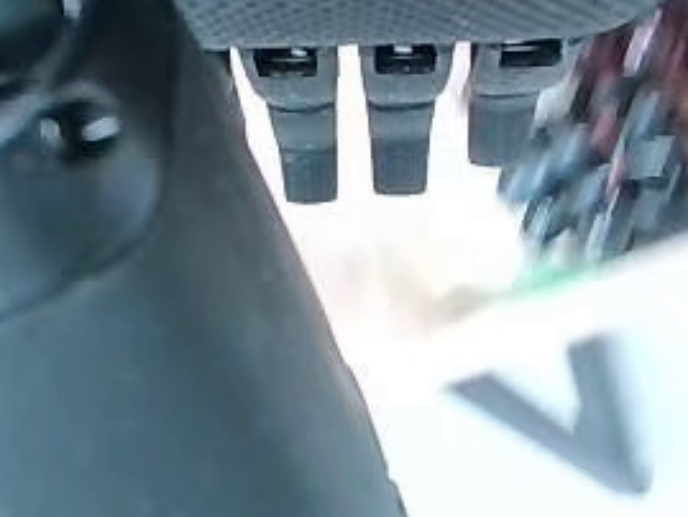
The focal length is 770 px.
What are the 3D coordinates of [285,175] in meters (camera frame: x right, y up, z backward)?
(-0.012, 0.017, -0.153)

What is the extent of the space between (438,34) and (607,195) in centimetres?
22.8

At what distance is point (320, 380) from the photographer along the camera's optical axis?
0.080 meters

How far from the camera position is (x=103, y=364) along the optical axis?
63 millimetres

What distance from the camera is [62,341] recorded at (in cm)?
6.1

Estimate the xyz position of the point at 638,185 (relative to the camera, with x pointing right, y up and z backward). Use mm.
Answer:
(107, 27, -288)

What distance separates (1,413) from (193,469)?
0.018 metres

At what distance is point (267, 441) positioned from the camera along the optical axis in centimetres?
7.4

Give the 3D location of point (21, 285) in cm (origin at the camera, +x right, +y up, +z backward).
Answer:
(-2.5, -0.2, -5.8)

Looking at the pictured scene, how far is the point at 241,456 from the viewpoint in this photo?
0.238ft

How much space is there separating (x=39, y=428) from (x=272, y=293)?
24 millimetres

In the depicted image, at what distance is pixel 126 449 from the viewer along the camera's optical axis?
0.068 meters

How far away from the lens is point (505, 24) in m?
0.079

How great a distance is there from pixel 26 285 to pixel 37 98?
0.015 meters

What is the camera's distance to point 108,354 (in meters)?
0.063

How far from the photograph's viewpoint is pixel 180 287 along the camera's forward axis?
64 millimetres
